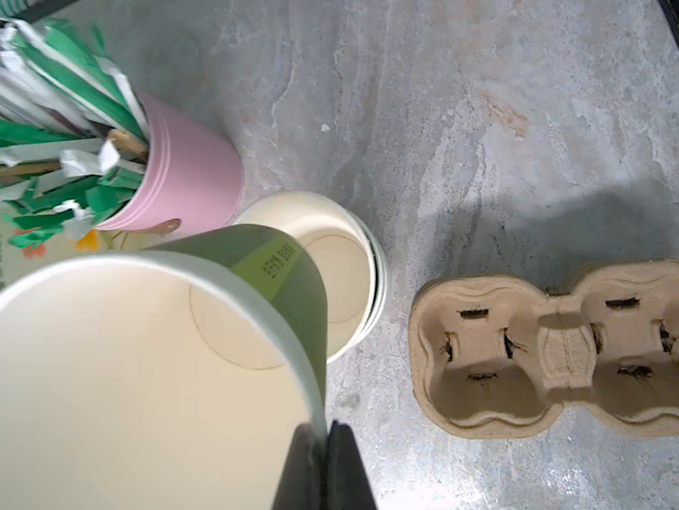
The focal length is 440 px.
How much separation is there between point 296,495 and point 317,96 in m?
0.406

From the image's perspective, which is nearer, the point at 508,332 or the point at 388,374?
the point at 508,332

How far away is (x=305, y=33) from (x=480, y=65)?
0.179 metres

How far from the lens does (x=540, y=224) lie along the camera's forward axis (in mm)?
397

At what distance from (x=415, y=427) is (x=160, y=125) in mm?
324

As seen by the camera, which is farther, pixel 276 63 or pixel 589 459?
pixel 276 63

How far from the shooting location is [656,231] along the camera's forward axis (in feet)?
1.244

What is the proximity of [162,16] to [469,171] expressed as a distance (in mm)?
377

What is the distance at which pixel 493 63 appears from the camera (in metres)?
0.403

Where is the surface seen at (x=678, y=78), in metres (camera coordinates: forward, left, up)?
(0.374, -0.289, 0.143)

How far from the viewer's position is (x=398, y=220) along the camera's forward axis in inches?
16.57

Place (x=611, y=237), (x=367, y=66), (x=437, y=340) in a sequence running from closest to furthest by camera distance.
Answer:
(x=437, y=340) < (x=611, y=237) < (x=367, y=66)

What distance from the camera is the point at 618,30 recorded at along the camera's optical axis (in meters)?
0.382

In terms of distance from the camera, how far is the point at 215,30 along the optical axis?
1.508 feet

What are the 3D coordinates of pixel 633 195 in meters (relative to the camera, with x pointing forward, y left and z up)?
(0.382, -0.249, 0.049)

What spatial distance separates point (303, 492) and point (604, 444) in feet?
1.300

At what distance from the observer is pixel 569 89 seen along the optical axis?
0.390 m

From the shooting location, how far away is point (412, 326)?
341 millimetres

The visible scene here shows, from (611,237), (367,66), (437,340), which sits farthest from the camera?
(367,66)

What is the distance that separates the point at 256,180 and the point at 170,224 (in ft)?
0.357

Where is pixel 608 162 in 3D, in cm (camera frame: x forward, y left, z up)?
(38.6, -23.2, 7.7)

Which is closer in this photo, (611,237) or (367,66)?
(611,237)

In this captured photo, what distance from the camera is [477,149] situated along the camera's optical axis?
16.00 inches
